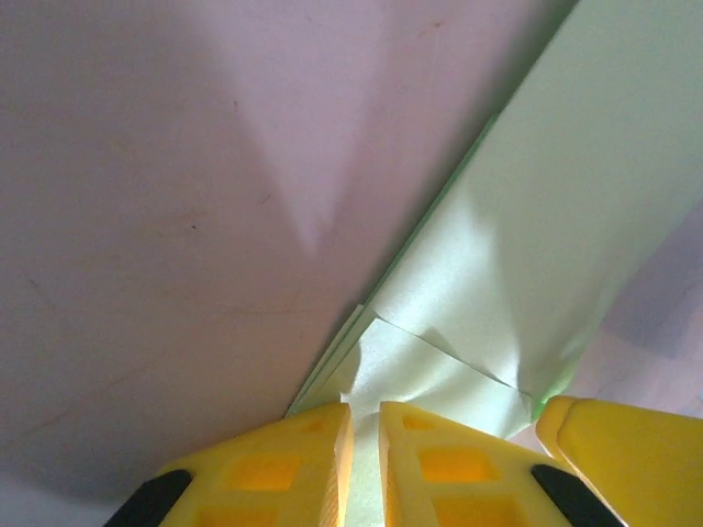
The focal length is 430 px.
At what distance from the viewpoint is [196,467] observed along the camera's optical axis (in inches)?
2.56

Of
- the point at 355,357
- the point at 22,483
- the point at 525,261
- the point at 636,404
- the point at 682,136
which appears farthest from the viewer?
the point at 636,404

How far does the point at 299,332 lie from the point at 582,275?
8.9 centimetres

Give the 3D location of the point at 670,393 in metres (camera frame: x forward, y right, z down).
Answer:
(0.210, 0.156, 0.064)

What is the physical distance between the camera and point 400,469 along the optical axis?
0.06 metres

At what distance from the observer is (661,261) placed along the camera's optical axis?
152mm

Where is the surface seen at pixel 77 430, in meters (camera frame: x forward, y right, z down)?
(0.062, -0.040, 0.024)

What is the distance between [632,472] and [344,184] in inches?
3.46

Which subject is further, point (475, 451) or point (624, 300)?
point (624, 300)

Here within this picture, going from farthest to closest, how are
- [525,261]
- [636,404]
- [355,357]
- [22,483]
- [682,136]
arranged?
[636,404] → [682,136] → [525,261] → [355,357] → [22,483]

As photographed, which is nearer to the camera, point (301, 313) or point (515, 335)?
point (301, 313)

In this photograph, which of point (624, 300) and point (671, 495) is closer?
point (671, 495)

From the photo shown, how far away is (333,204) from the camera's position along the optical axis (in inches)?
2.86

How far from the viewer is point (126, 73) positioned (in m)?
0.05

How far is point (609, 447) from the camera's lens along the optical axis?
9.9 cm

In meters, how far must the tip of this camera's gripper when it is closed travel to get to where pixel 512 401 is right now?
0.06

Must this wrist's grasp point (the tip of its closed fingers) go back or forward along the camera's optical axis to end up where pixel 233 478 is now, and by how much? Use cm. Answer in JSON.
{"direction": "back", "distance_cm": 2.6}

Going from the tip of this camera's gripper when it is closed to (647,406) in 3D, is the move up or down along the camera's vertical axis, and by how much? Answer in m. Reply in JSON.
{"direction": "down", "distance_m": 0.032}

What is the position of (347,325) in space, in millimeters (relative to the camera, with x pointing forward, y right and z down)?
(83, -1, 12)

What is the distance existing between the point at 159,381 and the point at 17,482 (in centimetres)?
2.2

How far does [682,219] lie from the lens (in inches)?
5.86

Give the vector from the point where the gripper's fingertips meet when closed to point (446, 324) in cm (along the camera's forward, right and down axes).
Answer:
(0.4, 2.0, -2.1)

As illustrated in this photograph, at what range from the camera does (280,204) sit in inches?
2.65

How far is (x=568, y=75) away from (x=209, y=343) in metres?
0.09

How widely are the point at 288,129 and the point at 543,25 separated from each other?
2.28 inches

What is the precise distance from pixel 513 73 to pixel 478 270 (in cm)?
4.1

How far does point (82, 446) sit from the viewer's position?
0.208ft
